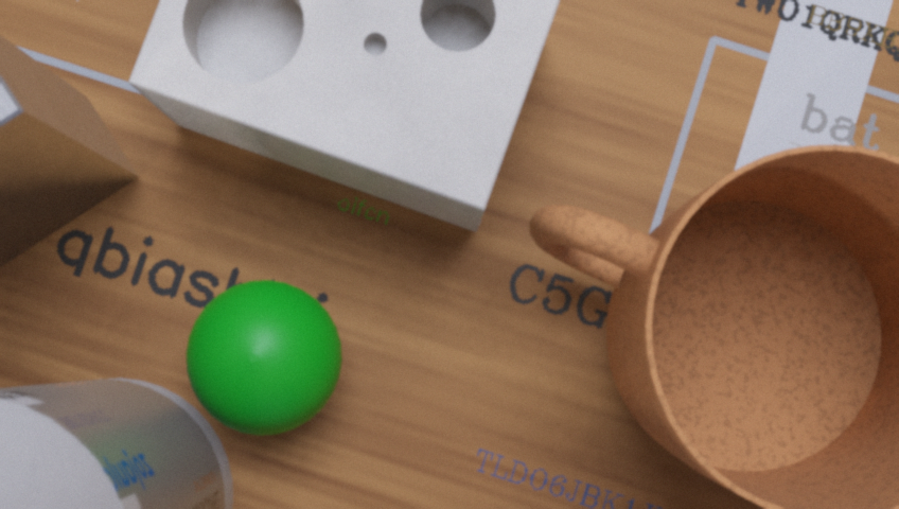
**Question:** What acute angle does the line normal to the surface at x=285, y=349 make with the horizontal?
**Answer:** 67°

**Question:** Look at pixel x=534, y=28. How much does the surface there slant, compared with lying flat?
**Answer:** 0°

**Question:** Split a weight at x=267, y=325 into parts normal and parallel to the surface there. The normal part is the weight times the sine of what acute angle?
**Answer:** 66°

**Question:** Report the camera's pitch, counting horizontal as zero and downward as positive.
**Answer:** 86°

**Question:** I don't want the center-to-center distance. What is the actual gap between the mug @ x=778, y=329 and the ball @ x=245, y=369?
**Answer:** 6 cm

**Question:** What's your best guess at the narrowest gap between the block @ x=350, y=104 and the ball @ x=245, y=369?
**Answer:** 3 cm

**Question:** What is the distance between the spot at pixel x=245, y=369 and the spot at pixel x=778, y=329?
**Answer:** 16 cm

